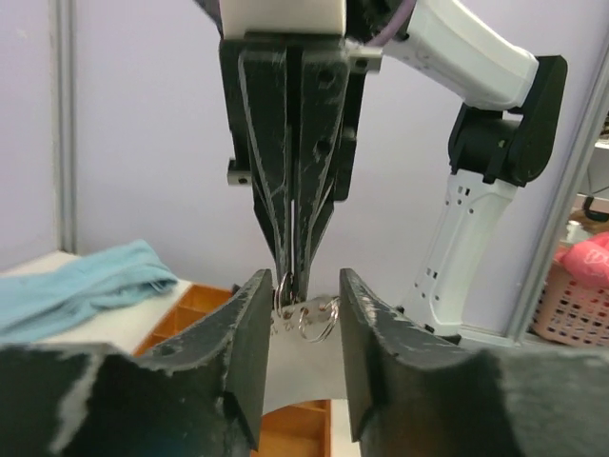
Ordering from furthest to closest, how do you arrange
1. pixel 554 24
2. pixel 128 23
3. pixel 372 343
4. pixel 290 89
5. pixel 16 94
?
pixel 128 23 > pixel 16 94 > pixel 554 24 > pixel 290 89 > pixel 372 343

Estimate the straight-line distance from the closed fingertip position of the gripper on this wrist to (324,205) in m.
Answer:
0.091

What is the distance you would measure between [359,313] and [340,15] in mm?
144

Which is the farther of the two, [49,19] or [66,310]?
[49,19]

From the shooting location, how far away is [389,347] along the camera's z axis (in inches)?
2.89

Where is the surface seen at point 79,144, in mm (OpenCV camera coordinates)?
(-512, -185, 815)

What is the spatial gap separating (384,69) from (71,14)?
0.639m

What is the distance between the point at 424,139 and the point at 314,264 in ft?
1.123

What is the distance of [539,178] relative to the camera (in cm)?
70.0

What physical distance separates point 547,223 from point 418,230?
242 millimetres

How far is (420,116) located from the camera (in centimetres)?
70.7

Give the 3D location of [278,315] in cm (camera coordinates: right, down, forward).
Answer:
(-1.5, 4.2, 17.6)

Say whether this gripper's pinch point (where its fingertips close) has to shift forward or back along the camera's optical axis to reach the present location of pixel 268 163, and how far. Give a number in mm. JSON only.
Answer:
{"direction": "forward", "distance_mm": 32}

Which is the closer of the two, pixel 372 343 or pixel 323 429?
pixel 372 343

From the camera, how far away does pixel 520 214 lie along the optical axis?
721mm

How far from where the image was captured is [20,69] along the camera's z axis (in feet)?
2.255

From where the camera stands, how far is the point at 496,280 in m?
0.761

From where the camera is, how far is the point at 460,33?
0.315 m

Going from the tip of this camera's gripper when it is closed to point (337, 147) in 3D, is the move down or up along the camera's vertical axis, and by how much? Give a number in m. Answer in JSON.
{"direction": "up", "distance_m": 0.064}

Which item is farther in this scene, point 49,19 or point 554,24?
point 49,19

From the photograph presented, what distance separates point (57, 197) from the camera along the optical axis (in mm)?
826

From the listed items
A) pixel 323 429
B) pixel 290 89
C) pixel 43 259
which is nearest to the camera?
pixel 290 89

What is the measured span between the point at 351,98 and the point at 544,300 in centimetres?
77.1

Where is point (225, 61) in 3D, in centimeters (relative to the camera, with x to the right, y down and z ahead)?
(-4.0, -7.8, 17.4)

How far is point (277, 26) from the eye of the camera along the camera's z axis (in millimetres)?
175

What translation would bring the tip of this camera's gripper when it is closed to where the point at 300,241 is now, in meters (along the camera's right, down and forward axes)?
(-0.003, -0.013, 0.034)

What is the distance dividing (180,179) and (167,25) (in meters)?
0.305
